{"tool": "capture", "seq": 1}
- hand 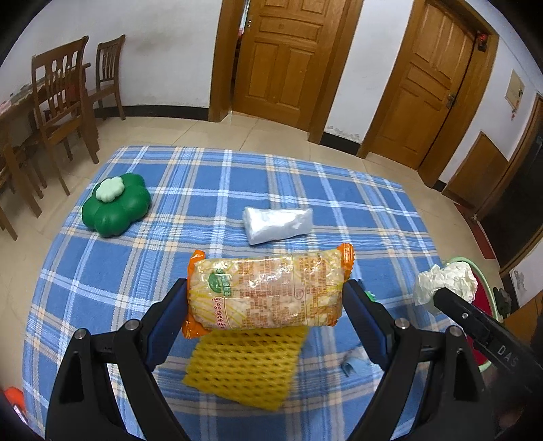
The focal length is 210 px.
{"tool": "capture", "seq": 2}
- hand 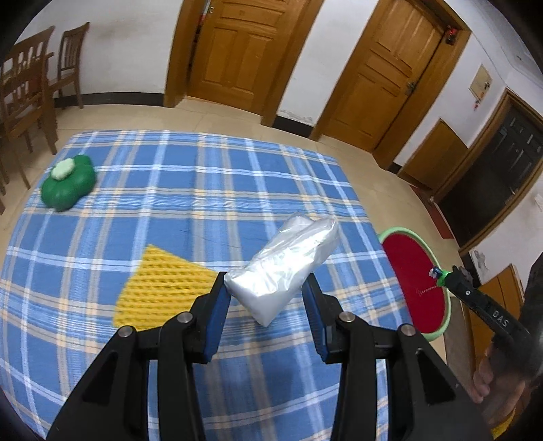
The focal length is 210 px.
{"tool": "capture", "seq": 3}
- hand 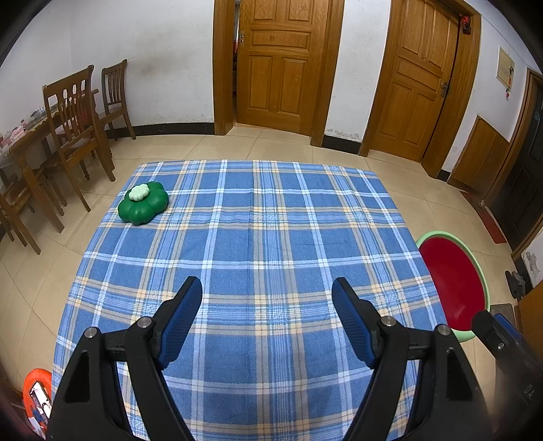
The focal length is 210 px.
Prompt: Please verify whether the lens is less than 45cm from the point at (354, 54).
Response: Nope

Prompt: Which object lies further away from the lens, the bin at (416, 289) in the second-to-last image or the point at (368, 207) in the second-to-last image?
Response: The farther one is the point at (368, 207) in the second-to-last image.

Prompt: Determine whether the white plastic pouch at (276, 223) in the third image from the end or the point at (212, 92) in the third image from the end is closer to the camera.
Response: The white plastic pouch at (276, 223) in the third image from the end is in front.

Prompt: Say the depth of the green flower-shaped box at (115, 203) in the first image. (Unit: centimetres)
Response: 19cm, roughly.

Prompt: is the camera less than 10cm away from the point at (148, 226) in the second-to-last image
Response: Nope

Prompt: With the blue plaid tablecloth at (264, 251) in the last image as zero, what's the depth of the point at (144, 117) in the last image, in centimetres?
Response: 141cm, approximately.

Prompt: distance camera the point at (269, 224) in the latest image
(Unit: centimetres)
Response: Somewhere near 31cm.

